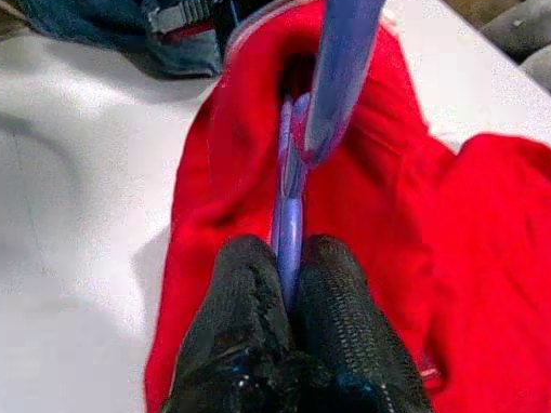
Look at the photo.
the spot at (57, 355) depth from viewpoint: 20.4 centimeters.
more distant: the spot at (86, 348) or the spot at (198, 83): The spot at (198, 83).
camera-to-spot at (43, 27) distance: 35.8 centimeters.
